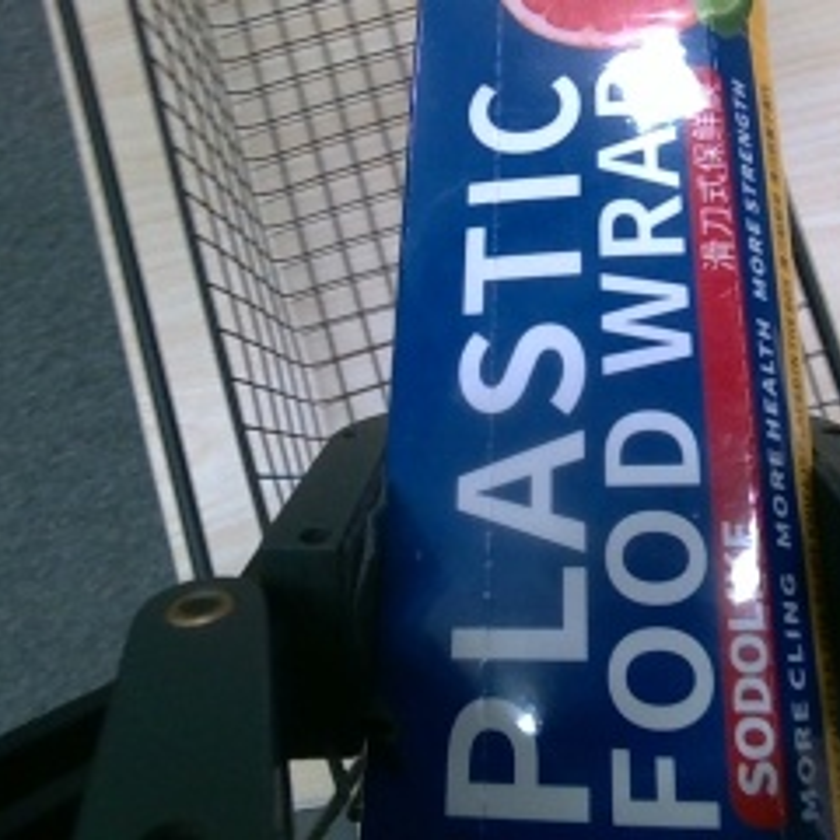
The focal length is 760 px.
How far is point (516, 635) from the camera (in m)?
0.08
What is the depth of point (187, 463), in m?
0.25
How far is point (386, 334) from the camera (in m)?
0.27
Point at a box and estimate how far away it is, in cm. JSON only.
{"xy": [603, 694], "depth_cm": 7.3}
